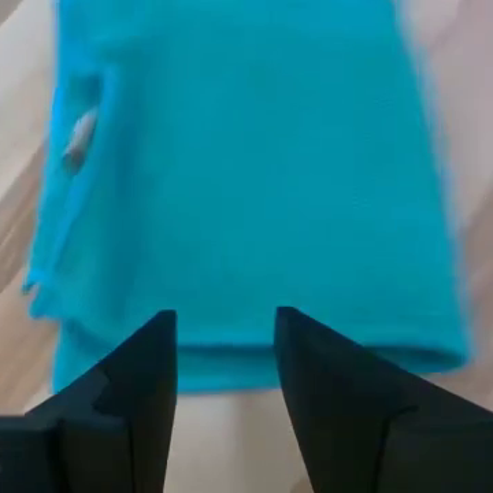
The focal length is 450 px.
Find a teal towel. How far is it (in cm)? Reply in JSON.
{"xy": [249, 204], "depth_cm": 16.3}
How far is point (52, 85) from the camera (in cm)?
22.7
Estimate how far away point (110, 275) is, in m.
0.164
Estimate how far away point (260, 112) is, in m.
0.176
